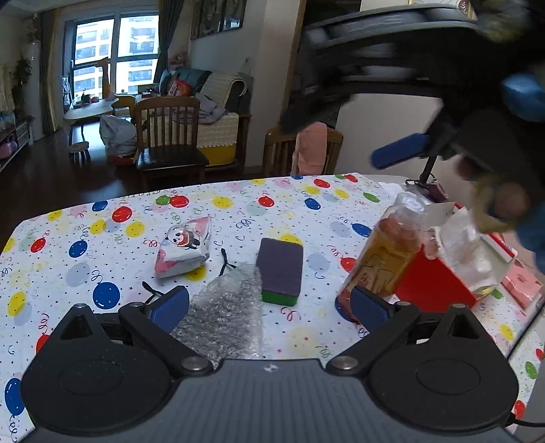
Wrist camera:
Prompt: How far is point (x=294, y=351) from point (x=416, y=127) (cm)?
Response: Close to 91.6 centimeters.

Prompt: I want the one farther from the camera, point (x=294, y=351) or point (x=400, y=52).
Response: Point (x=294, y=351), I'd say.

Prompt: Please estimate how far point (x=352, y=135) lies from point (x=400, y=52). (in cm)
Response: My estimate is 114.4 centimeters.

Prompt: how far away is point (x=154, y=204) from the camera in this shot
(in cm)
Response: It's about 47.9 centimeters away.

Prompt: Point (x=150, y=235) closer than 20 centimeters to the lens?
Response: nope

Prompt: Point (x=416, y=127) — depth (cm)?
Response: 80.7 centimeters.

